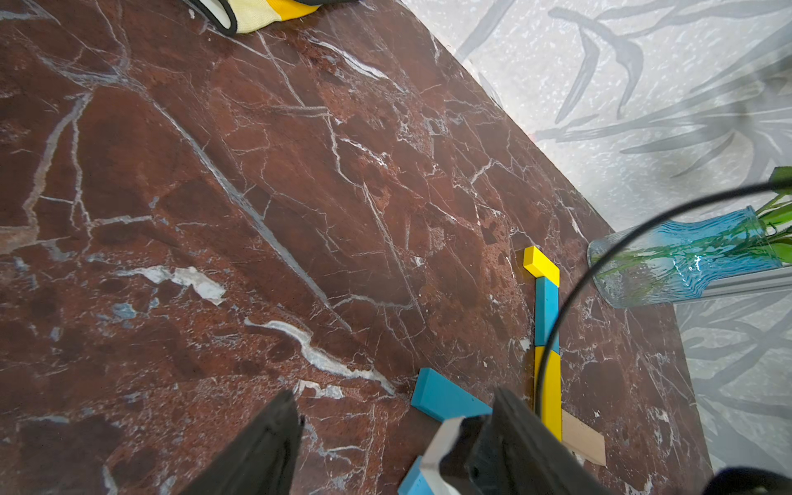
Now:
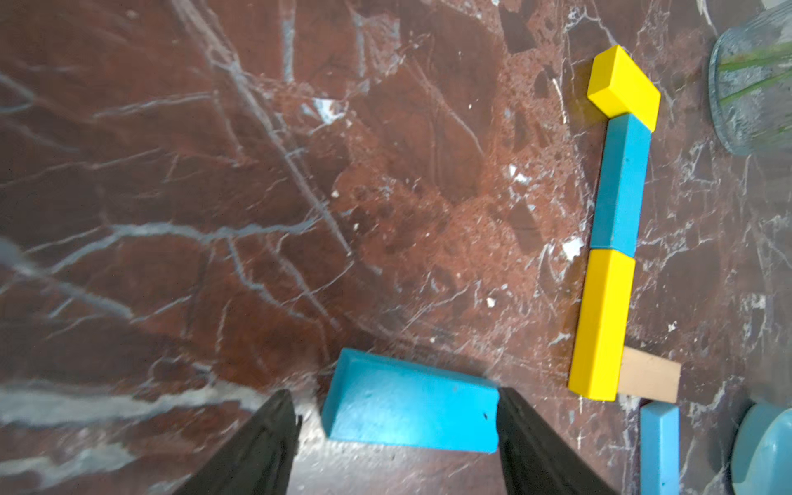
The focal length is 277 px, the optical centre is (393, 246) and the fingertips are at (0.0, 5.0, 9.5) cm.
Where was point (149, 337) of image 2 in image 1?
[355, 341]
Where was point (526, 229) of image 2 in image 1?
[500, 328]
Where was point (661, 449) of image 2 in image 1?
out of view
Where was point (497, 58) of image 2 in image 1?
[481, 246]
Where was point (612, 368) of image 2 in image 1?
[556, 419]
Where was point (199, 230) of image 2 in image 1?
[375, 301]
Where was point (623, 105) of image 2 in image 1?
[541, 272]
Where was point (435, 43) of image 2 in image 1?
[456, 238]
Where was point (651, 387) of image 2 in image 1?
[585, 446]
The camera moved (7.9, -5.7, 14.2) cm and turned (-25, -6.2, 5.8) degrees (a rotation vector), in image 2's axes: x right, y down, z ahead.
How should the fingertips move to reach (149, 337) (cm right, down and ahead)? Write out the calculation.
Match in image 1: (355, 341)
Lens distortion: small
Corrected for the turn = (355, 341) rotated by (25, 6.2, -5.8) degrees = (390, 218)
Shift in x = 390 - 149 = 241 px
Pixels from centre = 390 - 393 = -3 px
Depth = (focal length × move right - pixels from centre × move ahead) / shift = (277 × 7.9 - (-3) × 14.2) / 241 = (2188.3 - (-42.6)) / 241 = 2230.9 / 241 = 9.3 cm
Right of the camera ≈ -8.2 cm
Down from the camera ≈ 2.8 cm
From the fingertips = (right, down, depth) - fingertips = (-8.2, 2.8, 9.3) - (0.0, 5.0, 9.5) = (-8.2, -2.2, -0.2) cm
Is that point where the fingertips would close? no
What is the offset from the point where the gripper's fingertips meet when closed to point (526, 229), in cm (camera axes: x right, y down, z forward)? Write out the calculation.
Match in image 1: (500, 328)
Lens distortion: small, but non-square pixels can throw off triangulation
Depth ≈ 16.8 cm
Right of the camera = (x - centre x) × depth / focal length = (526 - 393) × 16.8 / 277 = 8.1 cm
Down from the camera = (y - centre y) × depth / focal length = (229 - 246) × 16.8 / 277 = -1.0 cm
From the fingertips = (right, down, depth) - fingertips = (8.1, -1.0, 16.8) - (0.0, 5.0, 9.5) = (8.1, -6.0, 7.3) cm
Is that point where the fingertips would close? no
